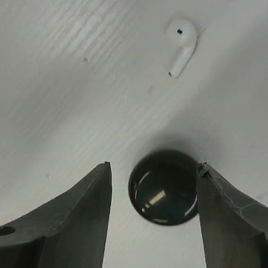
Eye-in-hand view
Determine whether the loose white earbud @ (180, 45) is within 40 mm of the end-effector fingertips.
No
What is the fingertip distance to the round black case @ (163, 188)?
About 0.05 m
